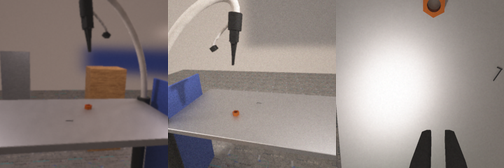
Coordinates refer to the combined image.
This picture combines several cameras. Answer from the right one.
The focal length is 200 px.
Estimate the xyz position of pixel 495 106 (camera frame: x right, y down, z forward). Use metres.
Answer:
(0.190, 0.057, 0.496)

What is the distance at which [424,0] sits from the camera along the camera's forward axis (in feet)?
1.17

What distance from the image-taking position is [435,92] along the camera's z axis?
19.16 inches

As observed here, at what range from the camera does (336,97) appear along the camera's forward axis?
516 mm

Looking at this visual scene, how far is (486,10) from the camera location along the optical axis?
1.234ft

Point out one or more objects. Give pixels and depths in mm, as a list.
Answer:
- hex key [498,73]: 442 mm
- nut [433,11]: 371 mm

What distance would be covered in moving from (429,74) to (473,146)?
272mm

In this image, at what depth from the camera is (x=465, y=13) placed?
38.2 centimetres

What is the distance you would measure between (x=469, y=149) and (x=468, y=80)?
23.9cm

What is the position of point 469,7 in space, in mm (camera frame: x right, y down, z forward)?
(93, -143, 376)

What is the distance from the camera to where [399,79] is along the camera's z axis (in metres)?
0.47

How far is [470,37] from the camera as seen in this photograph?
406mm

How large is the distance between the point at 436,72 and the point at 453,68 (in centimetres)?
3.8

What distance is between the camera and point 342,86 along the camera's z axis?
496mm
